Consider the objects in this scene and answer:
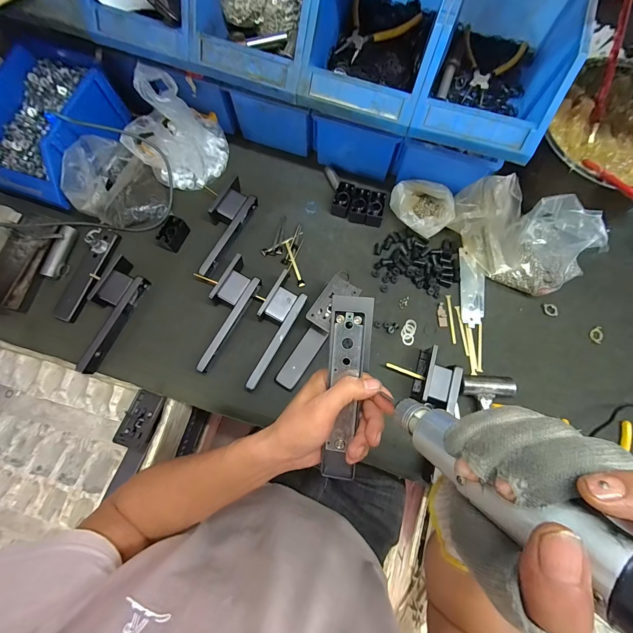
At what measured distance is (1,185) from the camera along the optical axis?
0.546 meters

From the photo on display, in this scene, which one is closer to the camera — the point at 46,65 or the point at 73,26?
the point at 73,26

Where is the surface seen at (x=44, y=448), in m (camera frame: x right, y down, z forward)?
(-0.456, 0.220, 0.526)

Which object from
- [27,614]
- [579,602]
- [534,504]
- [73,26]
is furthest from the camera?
[73,26]

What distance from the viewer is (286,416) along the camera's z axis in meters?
0.310

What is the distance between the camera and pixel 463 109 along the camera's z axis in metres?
0.381

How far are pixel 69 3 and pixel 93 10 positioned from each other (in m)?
0.065

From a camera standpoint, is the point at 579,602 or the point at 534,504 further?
the point at 534,504

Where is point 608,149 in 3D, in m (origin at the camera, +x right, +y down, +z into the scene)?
(0.462, -0.265, 0.498)

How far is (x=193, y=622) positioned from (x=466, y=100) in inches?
26.10

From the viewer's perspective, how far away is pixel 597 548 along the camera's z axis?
5.03 inches

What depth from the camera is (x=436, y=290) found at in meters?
0.528

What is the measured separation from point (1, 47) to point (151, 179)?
365 millimetres

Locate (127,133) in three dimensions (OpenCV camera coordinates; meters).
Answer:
(-0.308, -0.298, 0.512)

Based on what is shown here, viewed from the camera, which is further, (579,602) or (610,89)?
(610,89)

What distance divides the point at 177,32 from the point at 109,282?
36.4 centimetres

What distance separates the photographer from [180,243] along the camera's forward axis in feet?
1.809

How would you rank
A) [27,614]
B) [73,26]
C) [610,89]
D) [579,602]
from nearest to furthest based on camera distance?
[579,602]
[27,614]
[73,26]
[610,89]

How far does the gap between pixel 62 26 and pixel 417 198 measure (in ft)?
1.923

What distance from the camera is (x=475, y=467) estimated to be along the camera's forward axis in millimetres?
168

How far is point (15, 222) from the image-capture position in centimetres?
53.5

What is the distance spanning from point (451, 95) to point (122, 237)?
575 millimetres

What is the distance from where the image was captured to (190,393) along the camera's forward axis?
49.3 centimetres
